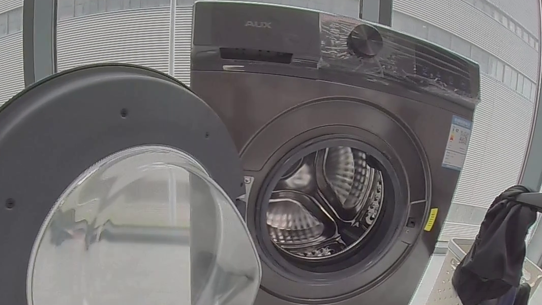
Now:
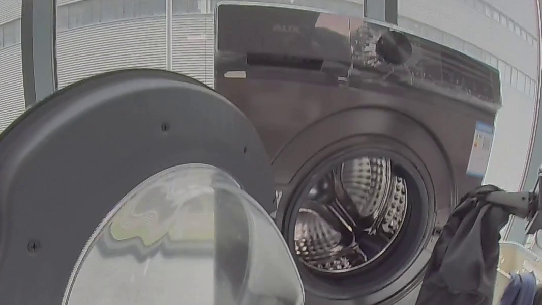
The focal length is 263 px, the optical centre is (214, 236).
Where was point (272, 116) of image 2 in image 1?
[244, 106]
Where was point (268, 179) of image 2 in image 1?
[234, 164]
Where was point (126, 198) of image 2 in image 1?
[90, 171]
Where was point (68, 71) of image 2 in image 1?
[68, 59]
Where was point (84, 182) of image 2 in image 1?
[54, 156]
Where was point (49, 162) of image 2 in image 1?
[26, 139]
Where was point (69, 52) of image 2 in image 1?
[71, 41]
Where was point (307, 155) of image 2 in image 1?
[279, 143]
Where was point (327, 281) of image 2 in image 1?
[302, 267]
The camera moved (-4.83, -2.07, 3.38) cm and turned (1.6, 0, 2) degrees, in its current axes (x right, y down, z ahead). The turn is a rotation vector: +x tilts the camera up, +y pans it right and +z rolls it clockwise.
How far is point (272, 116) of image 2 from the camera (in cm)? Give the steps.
Same point in image 1: (244, 106)
Lens distortion: too large to triangulate
Depth ~ 39.8 cm
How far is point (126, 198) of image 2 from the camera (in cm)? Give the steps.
Same point in image 1: (90, 171)
Lens distortion: too large to triangulate
Depth ~ 19.0 cm
